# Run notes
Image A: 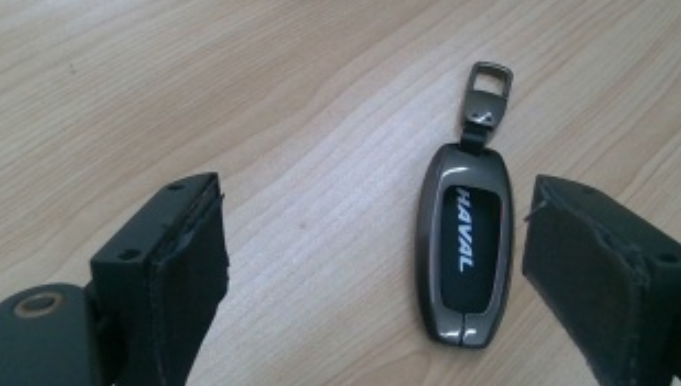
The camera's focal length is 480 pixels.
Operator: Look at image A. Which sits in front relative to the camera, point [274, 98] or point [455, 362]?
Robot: point [455, 362]
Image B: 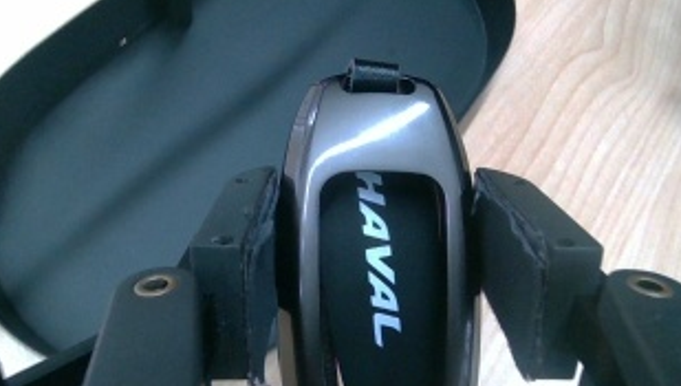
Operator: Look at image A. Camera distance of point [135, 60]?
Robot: about 24 centimeters
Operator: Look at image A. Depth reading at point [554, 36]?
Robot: about 27 centimeters
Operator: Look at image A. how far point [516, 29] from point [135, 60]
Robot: about 20 centimeters
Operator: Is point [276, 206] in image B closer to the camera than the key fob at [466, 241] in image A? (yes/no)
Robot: yes
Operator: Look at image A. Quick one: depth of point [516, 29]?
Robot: about 27 centimeters
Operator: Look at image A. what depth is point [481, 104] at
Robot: about 24 centimeters
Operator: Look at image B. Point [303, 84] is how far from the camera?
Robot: about 25 centimeters
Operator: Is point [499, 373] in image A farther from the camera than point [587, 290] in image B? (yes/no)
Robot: yes
